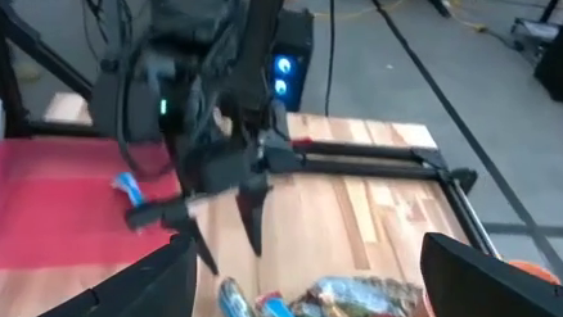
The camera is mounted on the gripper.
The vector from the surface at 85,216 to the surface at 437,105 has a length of 2.61 meters.
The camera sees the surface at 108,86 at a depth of 0.34 meters.
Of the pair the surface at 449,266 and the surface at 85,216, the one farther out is the surface at 85,216.
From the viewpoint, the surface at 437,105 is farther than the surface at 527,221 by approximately 0.78 meters.
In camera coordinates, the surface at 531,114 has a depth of 2.92 meters.
